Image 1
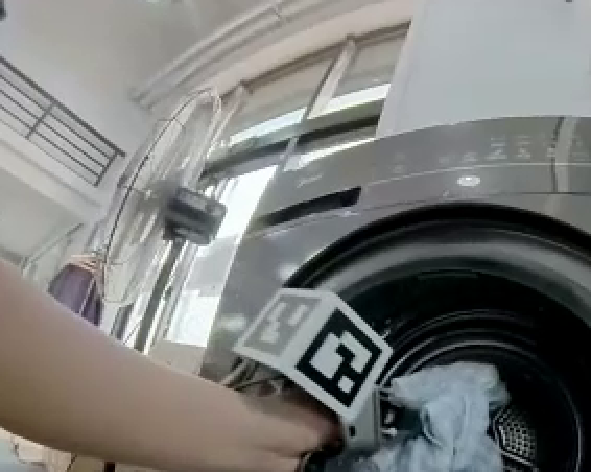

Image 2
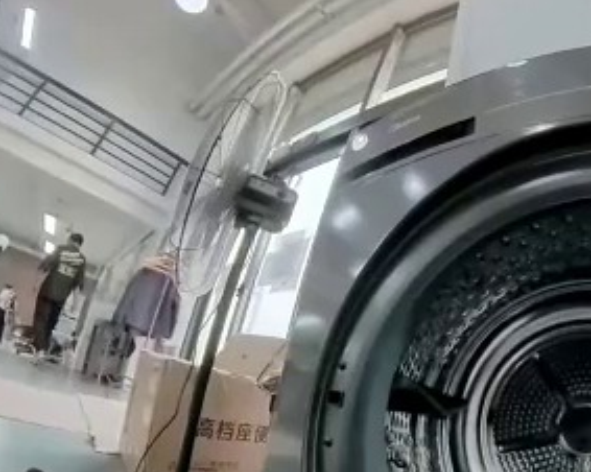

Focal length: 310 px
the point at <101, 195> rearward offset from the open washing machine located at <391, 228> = 4.42 m
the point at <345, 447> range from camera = 0.23 m
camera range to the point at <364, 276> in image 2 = 0.29 m
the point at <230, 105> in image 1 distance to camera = 4.56 m
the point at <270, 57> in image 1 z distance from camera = 4.37 m
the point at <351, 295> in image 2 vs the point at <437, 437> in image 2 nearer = the point at <351, 295> in image 2
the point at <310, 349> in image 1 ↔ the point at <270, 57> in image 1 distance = 4.88 m
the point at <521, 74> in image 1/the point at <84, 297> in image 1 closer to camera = the point at <521, 74> in image 1
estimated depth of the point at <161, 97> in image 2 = 5.30 m
